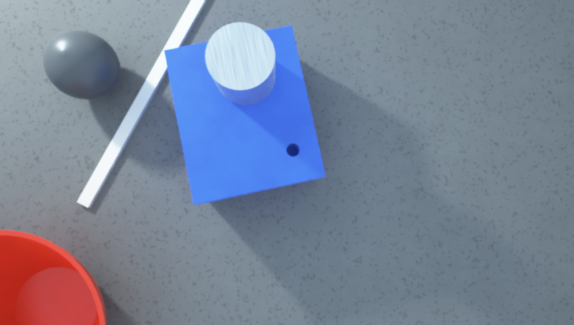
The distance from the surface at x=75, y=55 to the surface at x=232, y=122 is 0.156 metres.
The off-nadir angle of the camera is 5°.
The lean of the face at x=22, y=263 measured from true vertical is 31°.
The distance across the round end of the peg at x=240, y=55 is 0.054 metres.
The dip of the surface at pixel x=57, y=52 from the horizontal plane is 8°.
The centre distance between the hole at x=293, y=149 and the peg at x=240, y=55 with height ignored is 0.081 metres.
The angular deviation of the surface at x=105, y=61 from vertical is 27°.
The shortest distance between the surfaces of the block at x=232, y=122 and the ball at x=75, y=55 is 0.058 metres.
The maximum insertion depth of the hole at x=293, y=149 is 0.017 metres.
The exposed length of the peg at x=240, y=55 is 0.046 metres.
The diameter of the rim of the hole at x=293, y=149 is 0.012 metres.
